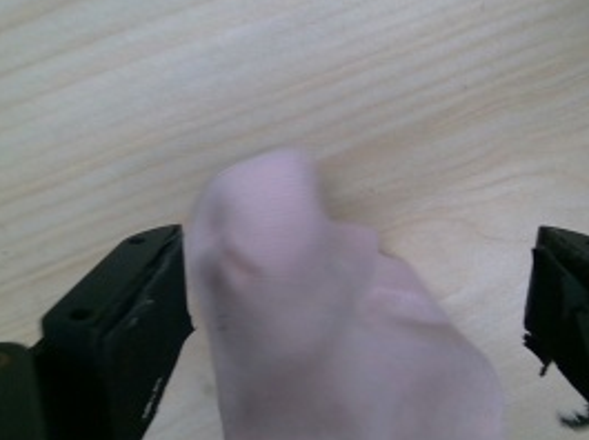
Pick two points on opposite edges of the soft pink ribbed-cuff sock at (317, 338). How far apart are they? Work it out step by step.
Real size: about 7.8 cm
Opposite edges: (214, 360), (443, 313)
Apparent size = sqrt((443 - 214)^2 + (360 - 313)^2) = 234 px
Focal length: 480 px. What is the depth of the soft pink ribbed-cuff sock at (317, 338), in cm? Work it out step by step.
Depth = focal length * real size / apparent size = 480 * 7.8 / 234 = 16.0 cm
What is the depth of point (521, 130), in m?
0.166
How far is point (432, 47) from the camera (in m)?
0.163
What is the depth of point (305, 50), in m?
0.162
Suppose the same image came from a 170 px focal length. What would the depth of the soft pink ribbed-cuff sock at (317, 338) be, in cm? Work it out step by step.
Depth = focal length * real size / apparent size = 170 * 7.8 / 234 = 5.7 cm
